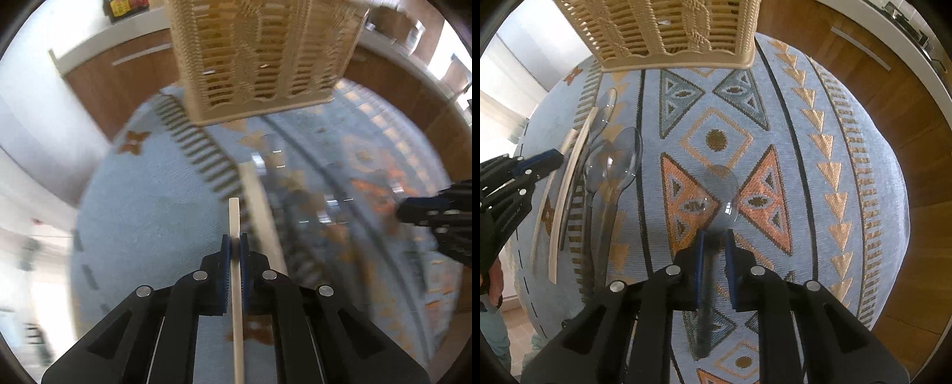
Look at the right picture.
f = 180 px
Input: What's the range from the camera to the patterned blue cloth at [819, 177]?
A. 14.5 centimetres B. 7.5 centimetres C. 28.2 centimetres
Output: A
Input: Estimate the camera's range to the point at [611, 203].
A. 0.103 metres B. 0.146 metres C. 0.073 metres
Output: B
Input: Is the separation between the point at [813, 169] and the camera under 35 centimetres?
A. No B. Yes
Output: B
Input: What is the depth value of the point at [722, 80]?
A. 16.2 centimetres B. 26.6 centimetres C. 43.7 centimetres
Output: A
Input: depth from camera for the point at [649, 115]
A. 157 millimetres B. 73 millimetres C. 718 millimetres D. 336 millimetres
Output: A
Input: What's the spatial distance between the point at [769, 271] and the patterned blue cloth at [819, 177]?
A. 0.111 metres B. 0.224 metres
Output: A
